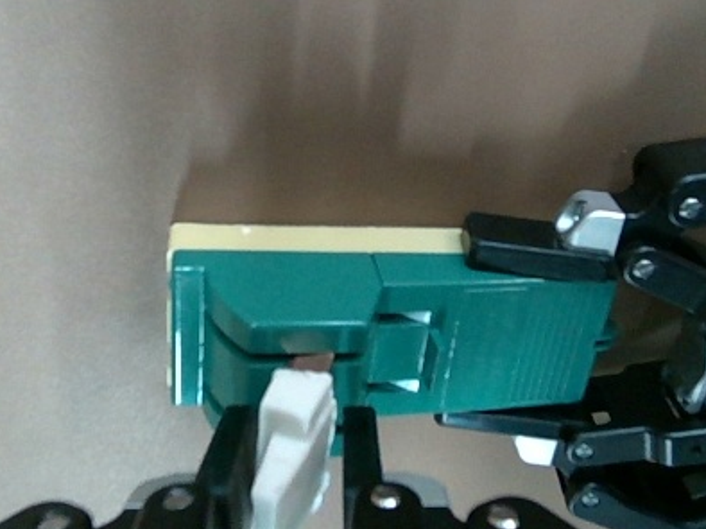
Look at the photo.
**Question:** Could you estimate how far the load switch at pixel <359, 332> is from the camera?
1: 16.3 cm
2: 45.5 cm
3: 27.3 cm
4: 76.0 cm
**Answer:** 1

**Question:** I want to know how far the spot at <273, 463> is from the camera.
1: 10.0 cm
2: 14.6 cm
**Answer:** 2

**Question:** The spot at <663, 348> or the spot at <242, 183>: which one is nearer the camera?
1: the spot at <242, 183>
2: the spot at <663, 348>
**Answer:** 1

